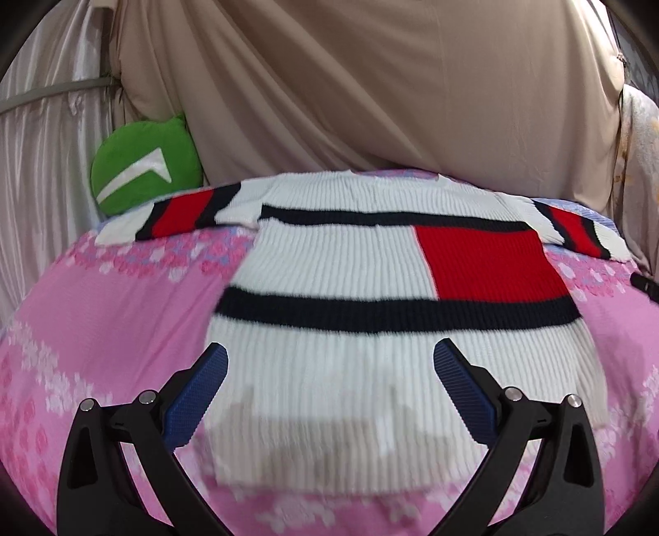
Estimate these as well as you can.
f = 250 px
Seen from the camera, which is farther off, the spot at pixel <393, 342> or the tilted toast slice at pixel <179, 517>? not in view
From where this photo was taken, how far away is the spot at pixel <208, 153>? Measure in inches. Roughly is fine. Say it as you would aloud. twenty-one inches
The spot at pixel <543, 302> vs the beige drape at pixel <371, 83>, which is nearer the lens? the spot at pixel <543, 302>
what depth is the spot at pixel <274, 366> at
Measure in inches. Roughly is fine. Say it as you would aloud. eight inches
